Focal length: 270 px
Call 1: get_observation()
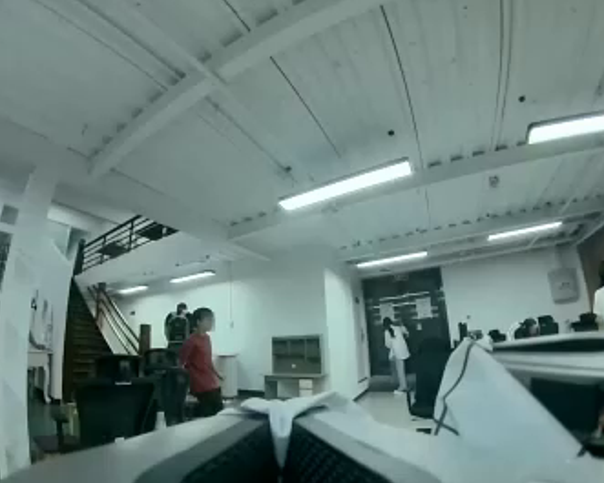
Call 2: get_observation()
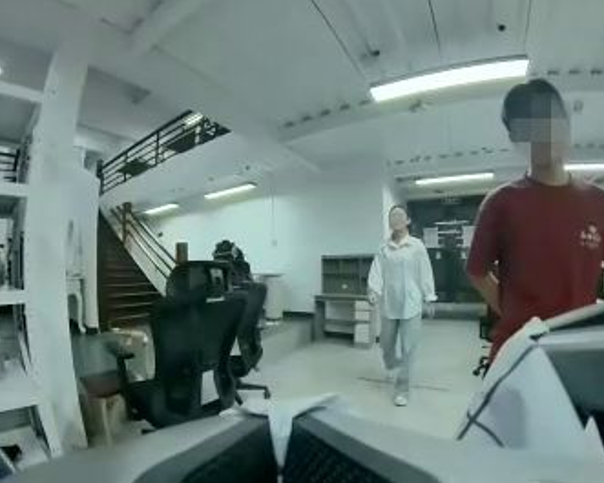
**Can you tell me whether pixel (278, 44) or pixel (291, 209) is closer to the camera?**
Pixel (278, 44)

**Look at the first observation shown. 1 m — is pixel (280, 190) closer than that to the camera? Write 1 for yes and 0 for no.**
0

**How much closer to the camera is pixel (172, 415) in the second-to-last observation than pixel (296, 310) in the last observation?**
2.44 m

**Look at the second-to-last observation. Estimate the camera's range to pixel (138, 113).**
1.77 m

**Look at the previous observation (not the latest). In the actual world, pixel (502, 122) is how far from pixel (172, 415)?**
3.69 m

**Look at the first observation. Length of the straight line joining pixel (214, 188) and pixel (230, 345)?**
2.91 m

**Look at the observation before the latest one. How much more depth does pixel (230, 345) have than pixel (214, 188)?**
1.64 m

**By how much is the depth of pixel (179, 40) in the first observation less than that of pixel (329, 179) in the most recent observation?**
2.83 m

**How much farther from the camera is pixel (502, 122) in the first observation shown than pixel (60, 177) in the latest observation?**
0.89 m

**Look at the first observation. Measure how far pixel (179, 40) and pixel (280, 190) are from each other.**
1.80 m

